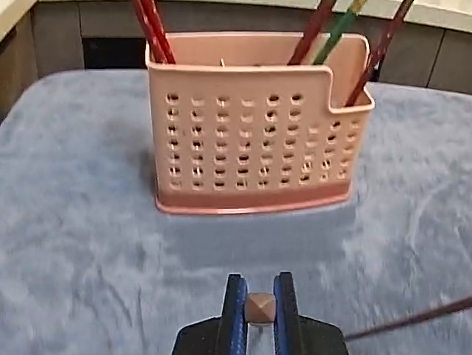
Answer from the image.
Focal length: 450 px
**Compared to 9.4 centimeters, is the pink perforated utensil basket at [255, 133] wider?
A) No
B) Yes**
B) Yes

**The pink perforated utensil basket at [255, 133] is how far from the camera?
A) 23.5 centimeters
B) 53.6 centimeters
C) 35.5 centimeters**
C) 35.5 centimeters

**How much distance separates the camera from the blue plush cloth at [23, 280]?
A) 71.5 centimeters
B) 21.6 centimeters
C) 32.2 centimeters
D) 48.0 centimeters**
C) 32.2 centimeters

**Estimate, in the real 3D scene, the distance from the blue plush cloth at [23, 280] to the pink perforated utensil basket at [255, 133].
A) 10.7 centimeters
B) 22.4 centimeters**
B) 22.4 centimeters

